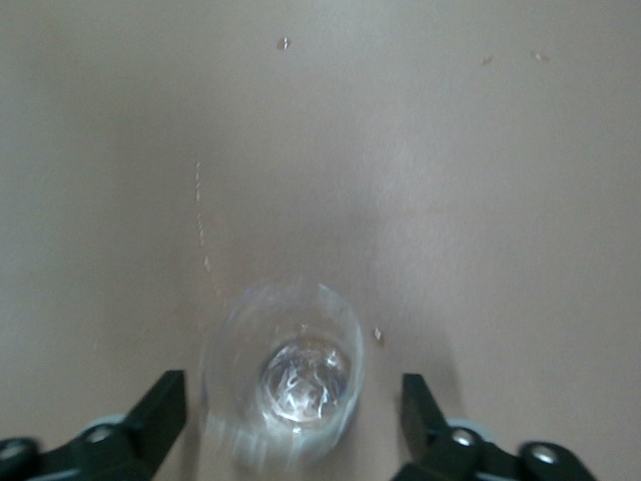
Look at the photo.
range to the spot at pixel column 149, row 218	0.207 meters
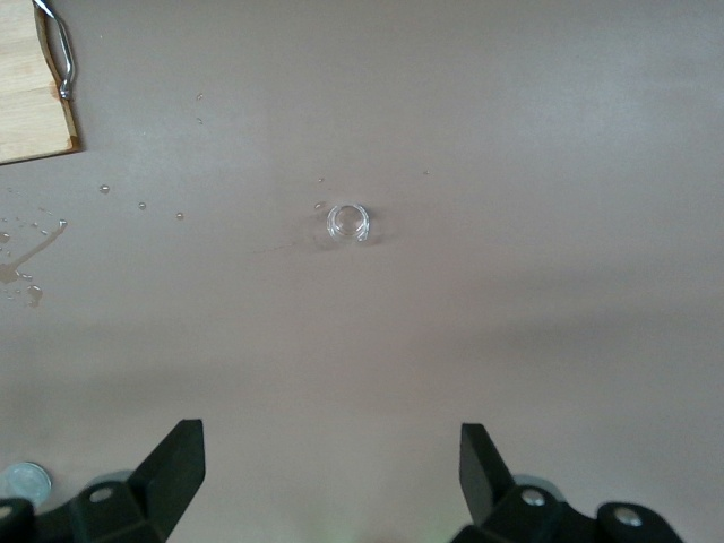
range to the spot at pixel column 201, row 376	0.611 meters
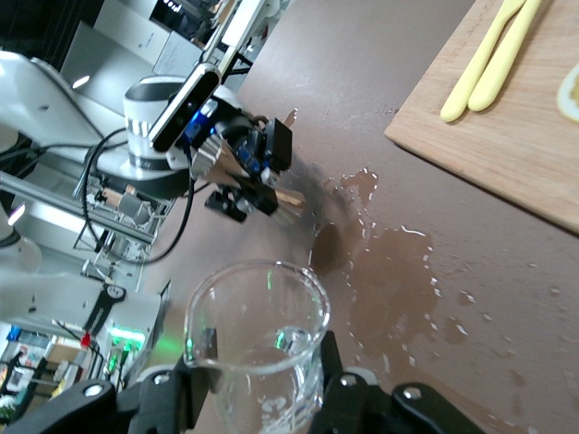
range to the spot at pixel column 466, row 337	0.226 meters
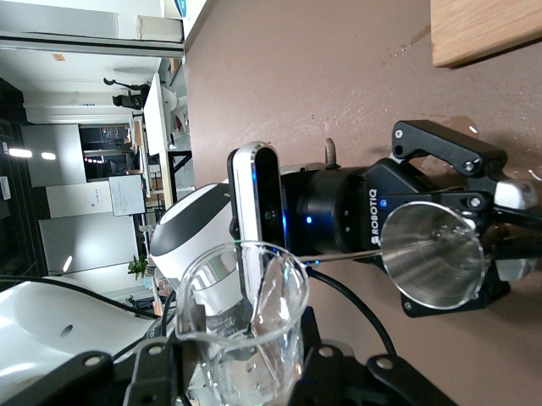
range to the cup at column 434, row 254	0.179 meters
